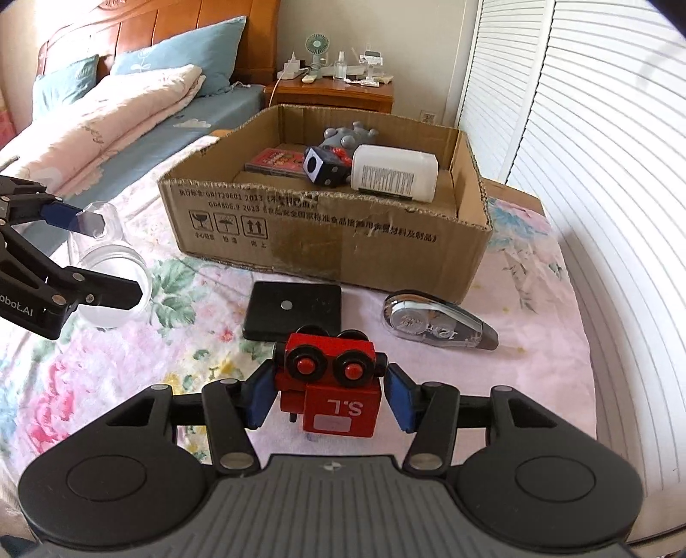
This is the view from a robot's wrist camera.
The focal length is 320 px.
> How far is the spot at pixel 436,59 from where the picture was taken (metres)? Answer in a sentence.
From the viewpoint of this photo, the spot at pixel 436,59 is 1.110 m away.
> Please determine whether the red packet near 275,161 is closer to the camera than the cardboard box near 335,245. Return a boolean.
False
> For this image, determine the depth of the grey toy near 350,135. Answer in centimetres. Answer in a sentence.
Along the camera's viewing axis, the grey toy near 350,135 is 34.1 cm out.
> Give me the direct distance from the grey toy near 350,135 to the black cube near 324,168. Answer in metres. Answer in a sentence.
The black cube near 324,168 lies at a distance from the grey toy near 350,135 of about 0.083 m.
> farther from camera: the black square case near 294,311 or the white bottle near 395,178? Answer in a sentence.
Between the black square case near 294,311 and the white bottle near 395,178, the object deeper in the scene is the white bottle.
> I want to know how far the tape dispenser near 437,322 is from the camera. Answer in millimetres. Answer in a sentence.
The estimated depth of the tape dispenser near 437,322 from the camera is 205 mm.
